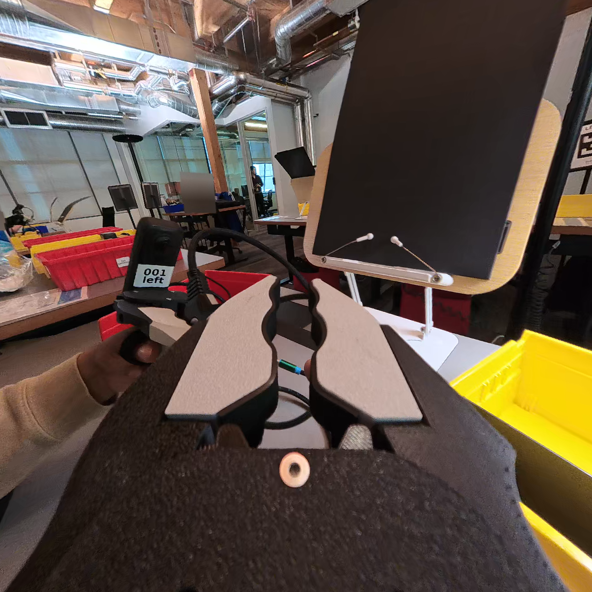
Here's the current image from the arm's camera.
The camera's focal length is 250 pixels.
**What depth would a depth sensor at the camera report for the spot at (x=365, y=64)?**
0.429 meters

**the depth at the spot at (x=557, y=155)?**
0.834 meters

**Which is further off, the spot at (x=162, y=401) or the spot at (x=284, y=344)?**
the spot at (x=284, y=344)

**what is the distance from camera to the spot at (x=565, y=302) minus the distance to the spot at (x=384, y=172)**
1.178 meters

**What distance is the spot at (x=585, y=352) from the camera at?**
0.261 meters

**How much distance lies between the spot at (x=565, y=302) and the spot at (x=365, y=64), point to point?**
2.012 meters

